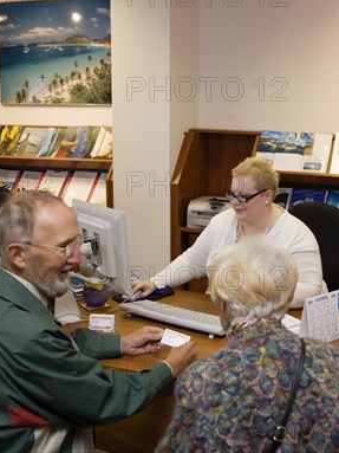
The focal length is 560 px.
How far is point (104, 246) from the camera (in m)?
2.19
